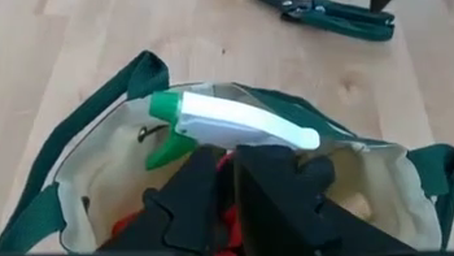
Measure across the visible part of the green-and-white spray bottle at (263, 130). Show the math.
Real size ≈ 8.1 cm
Edges: (170, 130), (315, 130)
Apparent size = 315 − 170 = 145 px
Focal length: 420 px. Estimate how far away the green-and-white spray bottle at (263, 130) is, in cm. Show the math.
Distance from the camera = focal length × real size / apparent size = 420 × 8.1 / 145 = 23.5 cm
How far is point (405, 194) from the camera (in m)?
0.226
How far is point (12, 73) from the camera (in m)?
0.435
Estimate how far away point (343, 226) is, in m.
0.064
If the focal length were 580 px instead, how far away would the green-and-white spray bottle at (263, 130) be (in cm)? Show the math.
Distance from the camera = focal length × real size / apparent size = 580 × 8.1 / 145 = 32.4 cm
